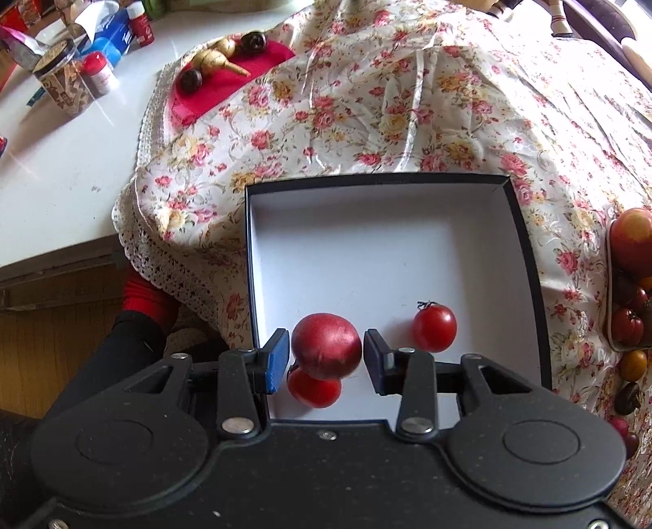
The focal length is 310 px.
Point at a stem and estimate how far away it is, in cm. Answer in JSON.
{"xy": [426, 304], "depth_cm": 21.1}
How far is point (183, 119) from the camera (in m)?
0.346
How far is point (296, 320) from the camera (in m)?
0.218
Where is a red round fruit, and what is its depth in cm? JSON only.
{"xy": [327, 346], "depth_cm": 12.9}
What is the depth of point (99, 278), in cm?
59.1
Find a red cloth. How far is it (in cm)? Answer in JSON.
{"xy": [228, 81], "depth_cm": 35.5}
